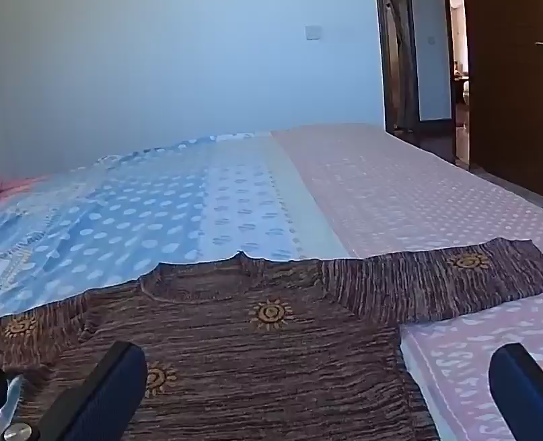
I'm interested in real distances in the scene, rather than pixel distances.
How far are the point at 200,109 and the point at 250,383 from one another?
2.251 metres

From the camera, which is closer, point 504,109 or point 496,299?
point 496,299

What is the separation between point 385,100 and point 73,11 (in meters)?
2.094

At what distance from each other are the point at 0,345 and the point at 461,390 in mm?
562

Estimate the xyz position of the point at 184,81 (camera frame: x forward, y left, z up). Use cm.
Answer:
(235.4, 53.9, 83.5)

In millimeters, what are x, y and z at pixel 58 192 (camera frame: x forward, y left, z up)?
(1202, 689, 90)

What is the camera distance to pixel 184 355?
41.2 cm

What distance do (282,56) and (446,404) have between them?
236.5 centimetres

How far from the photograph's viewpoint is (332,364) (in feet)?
1.206

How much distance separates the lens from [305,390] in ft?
1.125

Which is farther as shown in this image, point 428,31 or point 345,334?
point 428,31

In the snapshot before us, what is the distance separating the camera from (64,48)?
2.184 meters

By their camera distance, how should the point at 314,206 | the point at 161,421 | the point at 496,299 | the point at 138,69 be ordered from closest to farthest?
the point at 161,421 → the point at 496,299 → the point at 314,206 → the point at 138,69

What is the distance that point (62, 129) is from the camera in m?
2.342

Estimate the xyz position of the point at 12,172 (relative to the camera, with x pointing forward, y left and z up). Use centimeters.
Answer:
(235.3, 173.9, 32.0)

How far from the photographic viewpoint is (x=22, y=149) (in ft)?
7.674

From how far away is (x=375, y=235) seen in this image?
624mm

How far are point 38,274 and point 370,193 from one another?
65.5 cm

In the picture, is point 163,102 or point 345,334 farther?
point 163,102

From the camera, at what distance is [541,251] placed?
1.579 ft

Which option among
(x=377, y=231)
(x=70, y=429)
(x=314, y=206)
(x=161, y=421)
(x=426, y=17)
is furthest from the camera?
(x=426, y=17)

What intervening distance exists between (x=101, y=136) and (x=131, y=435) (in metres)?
2.386

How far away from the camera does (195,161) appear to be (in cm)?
127.1
